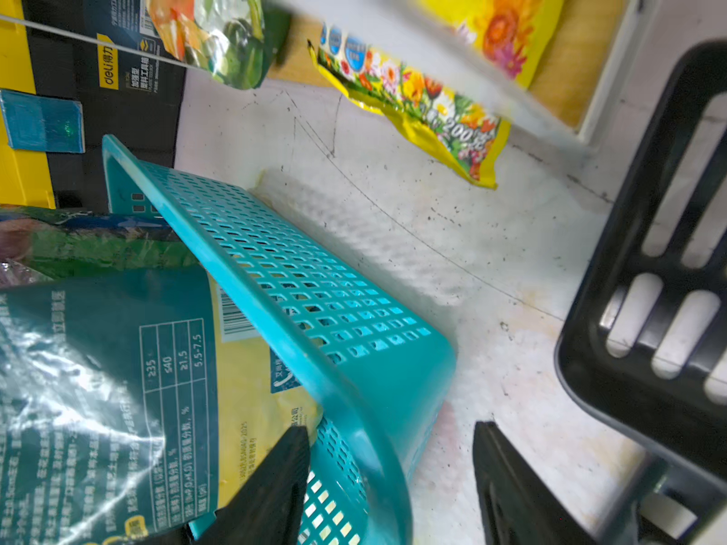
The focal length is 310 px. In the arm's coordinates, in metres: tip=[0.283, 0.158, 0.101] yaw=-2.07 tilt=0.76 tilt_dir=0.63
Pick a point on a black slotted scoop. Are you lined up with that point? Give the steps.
Black slotted scoop: pixel (711, 282)
Where the gripper would land, going straight down: (389, 441)
Offset right in the image ≈ 0.073 m
Offset up in the image ≈ 0.044 m
Image right, in the arm's axes = (cos(yaw), sin(yaw)) = (cos(-2.07), sin(-2.07)) = (-0.479, -0.878)
Image up, in the arm's axes = (-sin(yaw), cos(yaw)) = (0.878, -0.479)
Move = offset right × image right + offset up × image up = 0.073 × (-0.479, -0.878) + 0.044 × (0.878, -0.479) = (0.004, -0.085) m
Goal = tip + move = (0.283, 0.158) + (0.004, -0.085) = (0.287, 0.073) m
Distance to move = √(0.004² + (-0.085)²) = 0.085 m
Lined up (within 0.02 m)? 0.085 ≥ 0.02, so no
